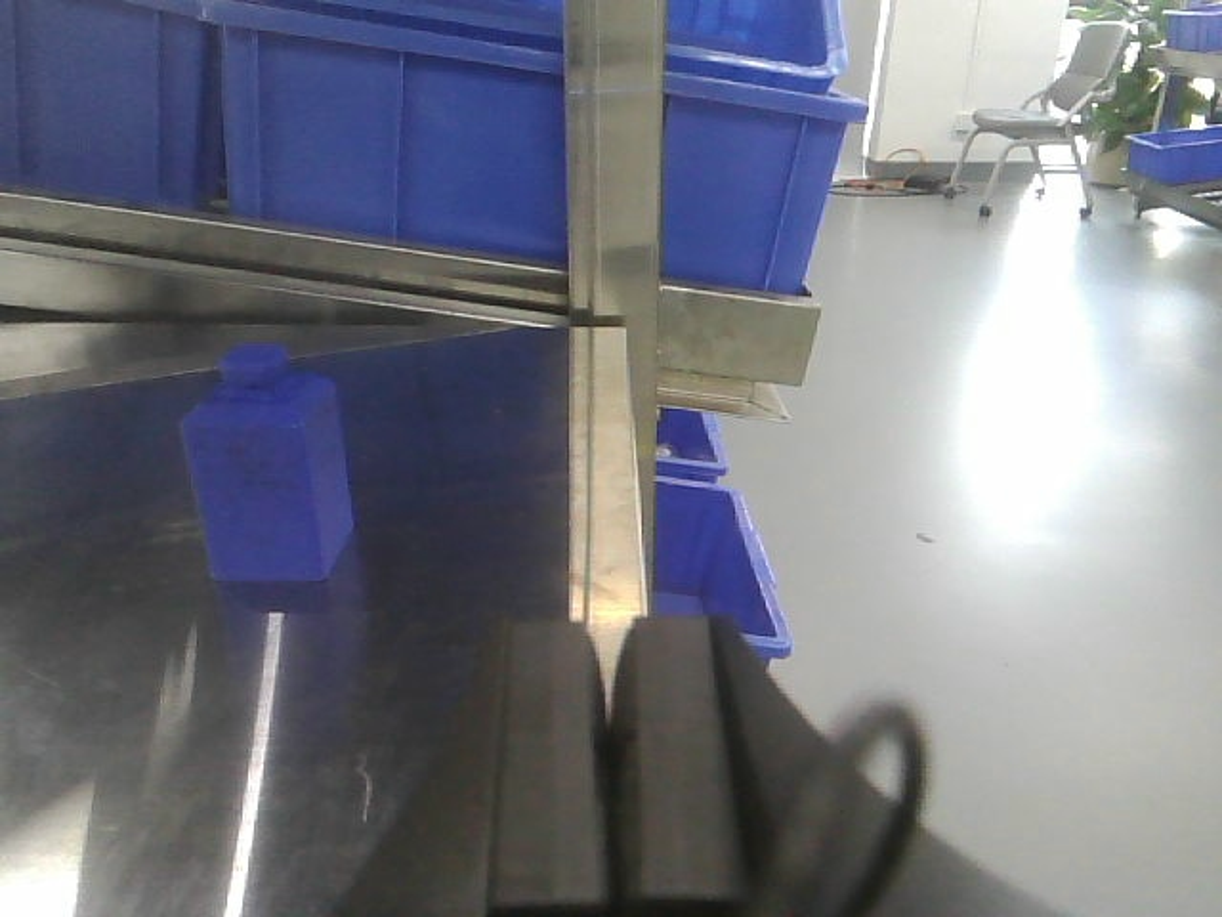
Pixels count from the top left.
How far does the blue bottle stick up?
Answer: 8.4cm.
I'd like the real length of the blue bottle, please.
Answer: 9.1cm.
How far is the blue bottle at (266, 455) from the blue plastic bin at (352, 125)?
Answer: 40.5cm.
